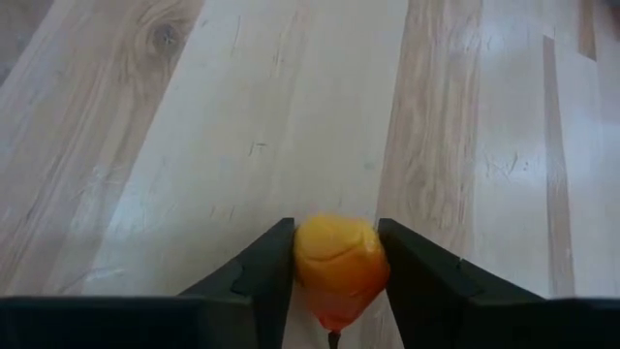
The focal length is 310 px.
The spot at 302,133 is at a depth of 12.3cm.
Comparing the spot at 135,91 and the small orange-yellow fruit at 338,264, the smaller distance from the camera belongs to the small orange-yellow fruit at 338,264.
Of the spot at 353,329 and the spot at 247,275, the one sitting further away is the spot at 353,329.
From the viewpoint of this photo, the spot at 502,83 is 16.4cm away.
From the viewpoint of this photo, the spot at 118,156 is 10.2cm away.
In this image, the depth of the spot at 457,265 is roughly 7.1cm.
